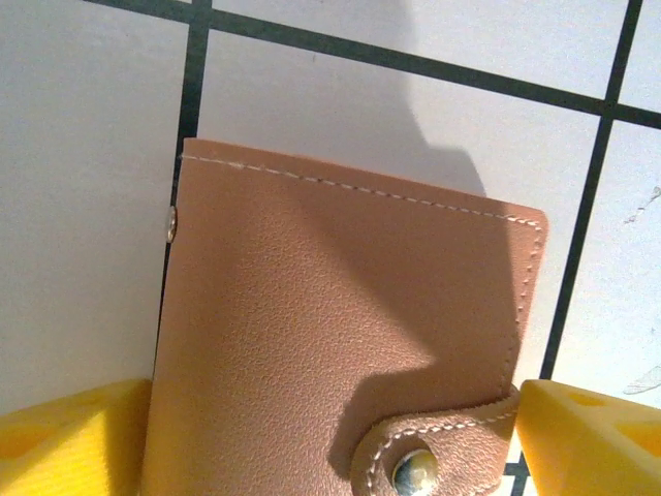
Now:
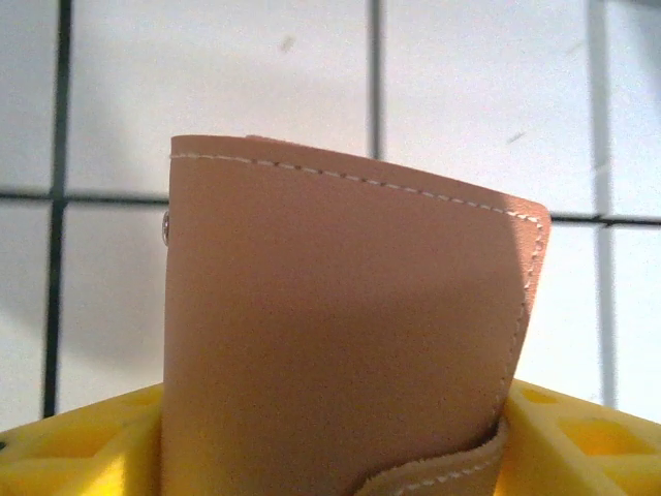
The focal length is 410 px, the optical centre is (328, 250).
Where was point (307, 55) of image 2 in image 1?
out of view
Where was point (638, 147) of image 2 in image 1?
out of view
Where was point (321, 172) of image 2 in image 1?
moved
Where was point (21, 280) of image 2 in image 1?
[142, 127]
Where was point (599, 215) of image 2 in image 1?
out of view
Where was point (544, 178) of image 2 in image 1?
out of view
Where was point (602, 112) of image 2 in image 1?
out of view
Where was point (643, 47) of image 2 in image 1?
out of view
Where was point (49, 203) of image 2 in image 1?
[186, 19]
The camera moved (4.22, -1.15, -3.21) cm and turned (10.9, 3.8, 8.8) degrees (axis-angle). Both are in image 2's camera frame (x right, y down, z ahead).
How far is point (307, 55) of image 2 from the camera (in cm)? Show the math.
Same point in image 1: out of view, so can't triangulate
Depth ≈ 14.1 cm
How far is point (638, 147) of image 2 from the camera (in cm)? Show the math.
Same point in image 1: out of view, so can't triangulate
Depth ≈ 17.5 cm
